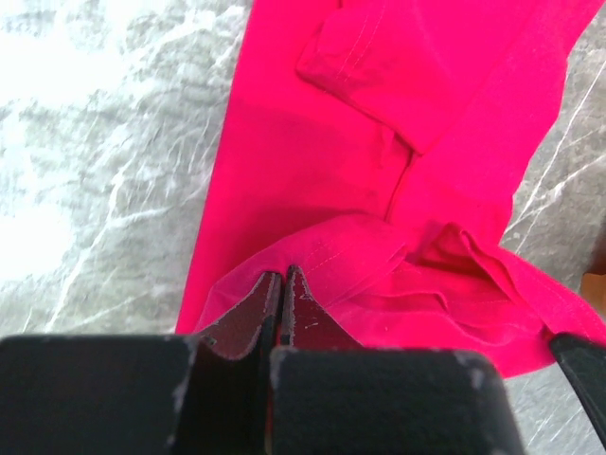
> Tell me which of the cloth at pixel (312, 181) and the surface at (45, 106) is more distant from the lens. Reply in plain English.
Between the cloth at pixel (312, 181) and the surface at (45, 106), the one lying at greater depth is the cloth at pixel (312, 181).
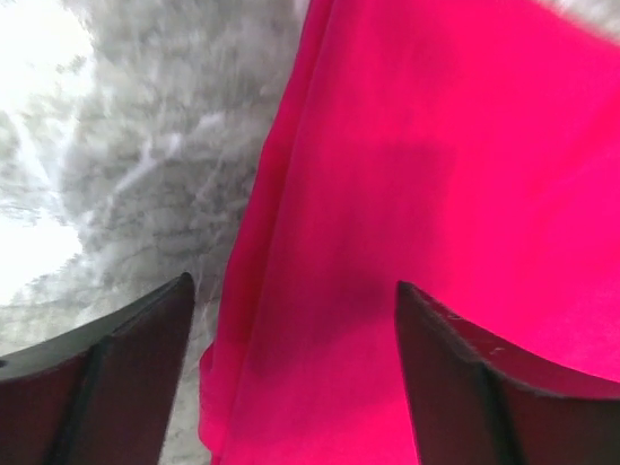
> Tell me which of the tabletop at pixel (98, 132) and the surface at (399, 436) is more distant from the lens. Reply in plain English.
Between the tabletop at pixel (98, 132) and the surface at (399, 436), the one lying at greater depth is the surface at (399, 436).
